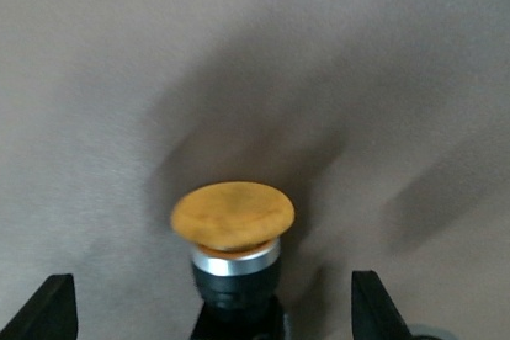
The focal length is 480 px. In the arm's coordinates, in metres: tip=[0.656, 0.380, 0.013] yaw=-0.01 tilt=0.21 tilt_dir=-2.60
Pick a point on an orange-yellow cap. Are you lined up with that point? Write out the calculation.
Orange-yellow cap: pixel (230, 216)
Going straight down, the gripper lands at: (214, 281)
Gap right in the picture: about 0.007 m
Gap up in the picture: about 0.027 m
Picture right, in the arm's axes = (cos(yaw), sin(yaw)) = (cos(-0.01), sin(-0.01)) = (1.000, -0.010)
Picture up, in the arm's axes = (-sin(yaw), cos(yaw)) = (0.010, 1.000)
Move = gap right * picture right + gap up * picture up = 0.007 * (1.000, -0.010) + 0.027 * (0.010, 1.000) = (0.007, 0.027) m
New position = tip + move = (0.656, 0.380) + (0.007, 0.027) = (0.663, 0.407) m
Length of the move = sqrt(0.007^2 + 0.027^2) = 0.028 m
Lined up (within 0.02 m)? 0.028 >= 0.02, so no
